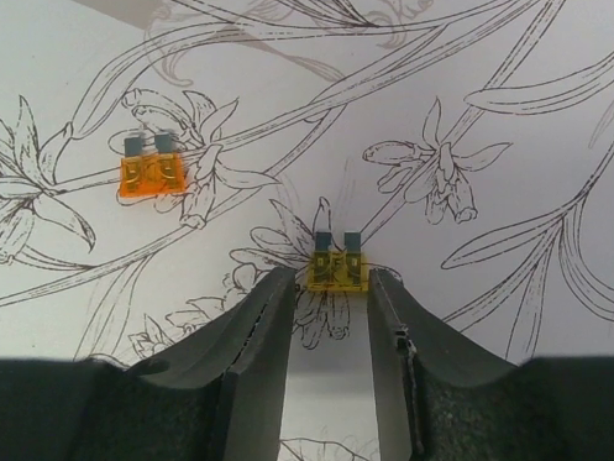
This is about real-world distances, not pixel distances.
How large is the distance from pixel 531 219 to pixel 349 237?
0.195 ft

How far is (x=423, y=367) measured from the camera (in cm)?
7.4

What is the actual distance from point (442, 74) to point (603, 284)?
8.6 centimetres

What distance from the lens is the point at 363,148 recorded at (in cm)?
15.1

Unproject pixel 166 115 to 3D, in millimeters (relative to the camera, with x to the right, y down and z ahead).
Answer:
(-43, -35, 152)

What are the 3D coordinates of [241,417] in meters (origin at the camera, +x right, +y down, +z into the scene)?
(-0.009, 0.026, 0.069)

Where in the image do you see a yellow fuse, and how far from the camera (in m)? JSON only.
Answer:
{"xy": [339, 265], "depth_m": 0.153}

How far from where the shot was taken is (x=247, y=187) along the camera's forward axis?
0.501 ft

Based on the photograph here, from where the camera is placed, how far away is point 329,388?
0.156 m

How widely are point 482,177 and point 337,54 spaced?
2.35 inches

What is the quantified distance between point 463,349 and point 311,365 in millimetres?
78

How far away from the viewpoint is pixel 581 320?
15.3 cm

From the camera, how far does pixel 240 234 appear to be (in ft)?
0.504

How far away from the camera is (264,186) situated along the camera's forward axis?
0.500 feet

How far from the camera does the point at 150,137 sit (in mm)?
152
